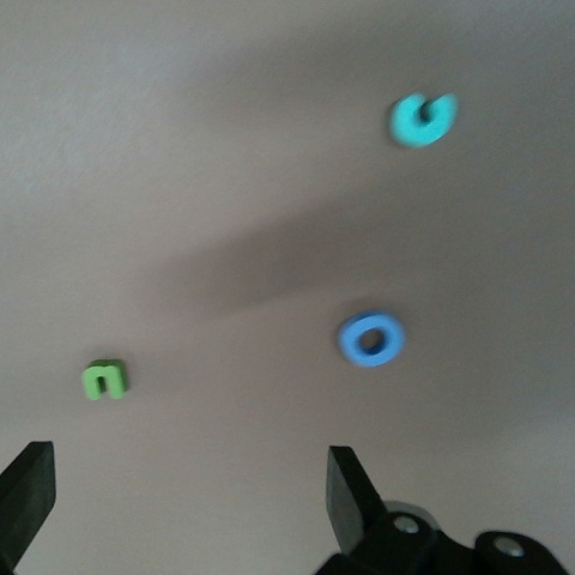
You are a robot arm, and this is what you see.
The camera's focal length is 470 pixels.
fingertips to the small green letter at (106, 379), forward component along the tool axis only? Use mm.
123 mm
Compared with the jaws, is the teal letter at (421, 117) on the left or the right?
right
Tell me the sideways distance I'd have to cover to line up with the small green letter at (106, 379). Use mm.
left by 61 mm
how far in front of the tool tip is the teal letter at (421, 117), along the approach
Use mm.
69 mm
